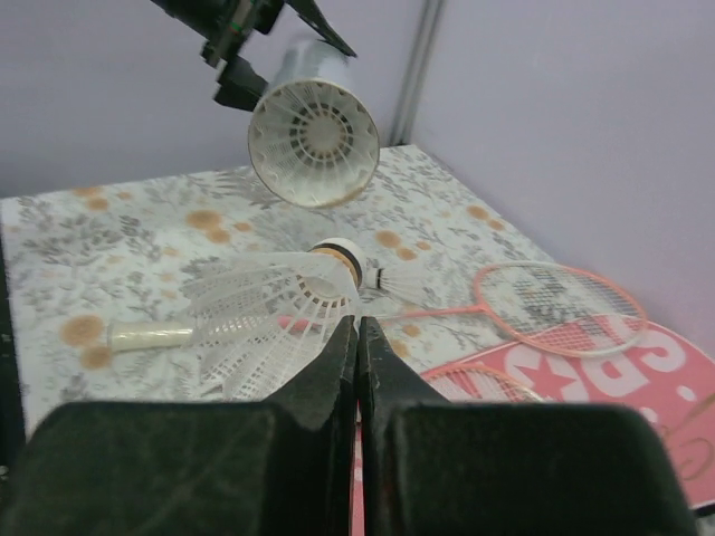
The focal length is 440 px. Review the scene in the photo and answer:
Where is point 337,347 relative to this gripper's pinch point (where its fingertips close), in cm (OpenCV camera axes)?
(-0.4, 0.0, -3.7)

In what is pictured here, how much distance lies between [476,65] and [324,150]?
62.9 centimetres

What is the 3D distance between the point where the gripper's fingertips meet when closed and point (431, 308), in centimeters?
42.9

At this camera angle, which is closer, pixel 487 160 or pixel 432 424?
pixel 432 424

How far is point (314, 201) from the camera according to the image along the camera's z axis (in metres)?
0.237

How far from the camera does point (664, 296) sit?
0.595 metres

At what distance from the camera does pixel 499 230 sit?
737 millimetres

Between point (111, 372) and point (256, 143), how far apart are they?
12.53 inches

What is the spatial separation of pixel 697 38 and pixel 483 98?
1.030ft

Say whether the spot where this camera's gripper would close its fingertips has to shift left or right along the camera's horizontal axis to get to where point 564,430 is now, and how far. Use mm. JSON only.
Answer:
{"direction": "right", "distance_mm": 17}

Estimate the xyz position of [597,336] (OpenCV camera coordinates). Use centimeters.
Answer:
(29.9, 8.1, 55.3)

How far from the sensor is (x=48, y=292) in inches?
18.54

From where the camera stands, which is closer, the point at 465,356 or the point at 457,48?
the point at 465,356

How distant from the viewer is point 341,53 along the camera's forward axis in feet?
1.118

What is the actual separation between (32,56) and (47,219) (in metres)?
0.198

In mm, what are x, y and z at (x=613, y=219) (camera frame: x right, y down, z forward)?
(361, -77, 623)

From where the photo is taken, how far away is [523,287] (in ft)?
2.072

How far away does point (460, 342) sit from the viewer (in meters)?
0.534

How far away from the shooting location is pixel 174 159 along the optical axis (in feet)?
2.331

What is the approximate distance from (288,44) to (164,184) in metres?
0.292

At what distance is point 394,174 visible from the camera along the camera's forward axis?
80.3 centimetres

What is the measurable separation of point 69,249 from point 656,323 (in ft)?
2.509

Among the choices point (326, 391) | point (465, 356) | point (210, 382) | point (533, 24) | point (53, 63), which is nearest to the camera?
point (326, 391)

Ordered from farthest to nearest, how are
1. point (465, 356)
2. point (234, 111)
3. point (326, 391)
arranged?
point (234, 111) → point (465, 356) → point (326, 391)

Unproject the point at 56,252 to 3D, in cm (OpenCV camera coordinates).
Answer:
(-36.2, -2.4, 51.3)

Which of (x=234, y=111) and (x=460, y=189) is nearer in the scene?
(x=234, y=111)

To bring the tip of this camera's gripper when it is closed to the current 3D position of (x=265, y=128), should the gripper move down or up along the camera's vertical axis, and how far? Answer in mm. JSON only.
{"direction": "up", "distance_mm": 91}
